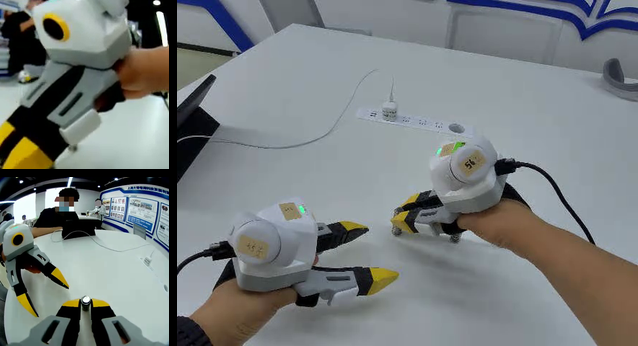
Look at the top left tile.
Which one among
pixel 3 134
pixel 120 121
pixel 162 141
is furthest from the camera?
pixel 120 121

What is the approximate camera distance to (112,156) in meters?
0.294

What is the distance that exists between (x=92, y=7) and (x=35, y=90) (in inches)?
3.79

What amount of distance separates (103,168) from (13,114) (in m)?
0.161

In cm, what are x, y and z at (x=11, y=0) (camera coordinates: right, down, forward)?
(-99.4, -137.3, 249.5)

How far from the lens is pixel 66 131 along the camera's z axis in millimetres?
128

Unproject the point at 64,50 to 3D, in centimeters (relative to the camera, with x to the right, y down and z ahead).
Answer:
(-1.7, -3.1, 16.5)

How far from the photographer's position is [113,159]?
0.932ft

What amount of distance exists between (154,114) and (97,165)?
575mm

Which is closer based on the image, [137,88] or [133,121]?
[137,88]

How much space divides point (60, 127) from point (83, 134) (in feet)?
0.062

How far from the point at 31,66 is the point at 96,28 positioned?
135.7cm

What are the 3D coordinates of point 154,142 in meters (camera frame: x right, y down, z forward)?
(0.172, 0.123, 0.399)

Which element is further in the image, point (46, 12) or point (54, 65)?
point (54, 65)

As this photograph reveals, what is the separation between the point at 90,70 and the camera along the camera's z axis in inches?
6.37

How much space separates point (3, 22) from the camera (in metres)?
2.408

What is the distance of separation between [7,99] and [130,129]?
17.91 inches

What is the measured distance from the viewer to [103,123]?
19.14 inches

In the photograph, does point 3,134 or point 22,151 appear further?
point 3,134

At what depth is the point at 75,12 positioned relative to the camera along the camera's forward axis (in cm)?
13.1

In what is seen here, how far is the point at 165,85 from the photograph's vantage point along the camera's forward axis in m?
0.203

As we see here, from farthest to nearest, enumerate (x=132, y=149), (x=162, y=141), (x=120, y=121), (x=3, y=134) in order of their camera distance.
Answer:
(x=120, y=121) → (x=162, y=141) → (x=132, y=149) → (x=3, y=134)

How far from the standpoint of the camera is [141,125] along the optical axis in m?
0.530
